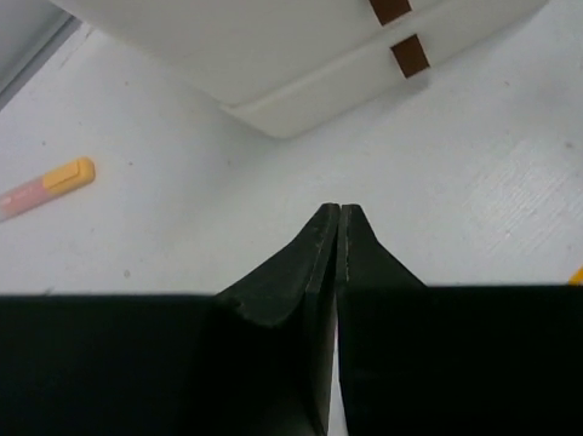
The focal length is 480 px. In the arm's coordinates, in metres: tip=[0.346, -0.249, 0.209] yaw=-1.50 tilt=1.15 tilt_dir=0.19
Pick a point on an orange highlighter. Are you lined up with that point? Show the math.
Orange highlighter: pixel (79, 172)
Where the gripper would land if lowered vertically: (426, 251)
Error right in the image ≈ -0.311 m
Error up in the image ≈ 0.077 m
Image right, in the arm's axes = (cos(yaw), sin(yaw)) = (cos(-1.50), sin(-1.50)) = (0.071, -0.997)
Image up, in the arm's axes = (-sin(yaw), cos(yaw)) = (0.997, 0.071)
Move = error right · image right + error up · image up = -0.311 · (0.071, -0.997) + 0.077 · (0.997, 0.071) = (0.055, 0.316) m
Goal = tip + move = (0.346, -0.249) + (0.055, 0.316) = (0.401, 0.067) m
Distance to move = √(0.055² + 0.316²) = 0.321 m
Lined up (within 0.02 m)? 0.321 ≥ 0.02, so no
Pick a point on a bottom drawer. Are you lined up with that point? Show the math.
Bottom drawer: pixel (474, 12)
Where the gripper would land if lowered vertically: (426, 251)
Error right in the image ≈ 0.046 m
Error up in the image ≈ 0.158 m
Image right, in the arm's axes = (cos(yaw), sin(yaw)) = (cos(-1.50), sin(-1.50)) = (0.071, -0.997)
Image up, in the arm's axes = (-sin(yaw), cos(yaw)) = (0.997, 0.071)
Move = error right · image right + error up · image up = 0.046 · (0.071, -0.997) + 0.158 · (0.997, 0.071) = (0.161, -0.035) m
Goal = tip + move = (0.346, -0.249) + (0.161, -0.035) = (0.507, -0.284) m
Distance to move = √(0.161² + (-0.035)²) = 0.165 m
Lined up (within 0.02 m)? 0.165 ≥ 0.02, so no
